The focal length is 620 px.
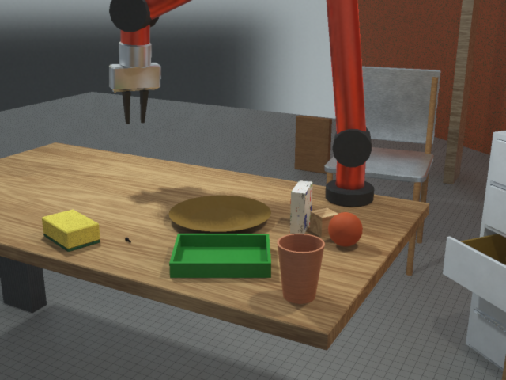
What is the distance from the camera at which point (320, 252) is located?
3.174 ft

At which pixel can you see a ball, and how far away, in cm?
(345,229), 117.1 cm

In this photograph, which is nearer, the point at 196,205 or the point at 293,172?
the point at 196,205

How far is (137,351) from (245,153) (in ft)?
8.66

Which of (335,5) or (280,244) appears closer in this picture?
(280,244)

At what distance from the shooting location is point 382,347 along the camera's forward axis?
7.200 ft

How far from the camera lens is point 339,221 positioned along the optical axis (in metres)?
1.18

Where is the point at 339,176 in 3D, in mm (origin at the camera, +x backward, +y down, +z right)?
(-1433, -32, 201)

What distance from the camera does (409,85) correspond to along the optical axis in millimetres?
2871

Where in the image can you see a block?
(321, 221)

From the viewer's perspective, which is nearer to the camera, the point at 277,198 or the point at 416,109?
the point at 277,198

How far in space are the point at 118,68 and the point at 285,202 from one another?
1.612 feet

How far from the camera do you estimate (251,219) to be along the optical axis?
4.344 feet

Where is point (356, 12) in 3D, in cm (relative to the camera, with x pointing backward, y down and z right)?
(-132.0, -37.9, 22.2)

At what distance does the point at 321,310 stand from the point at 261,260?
198mm

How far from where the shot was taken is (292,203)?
4.097 ft

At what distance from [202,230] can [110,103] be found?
18.139 ft

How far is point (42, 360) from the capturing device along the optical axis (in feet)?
6.93

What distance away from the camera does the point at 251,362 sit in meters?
2.10
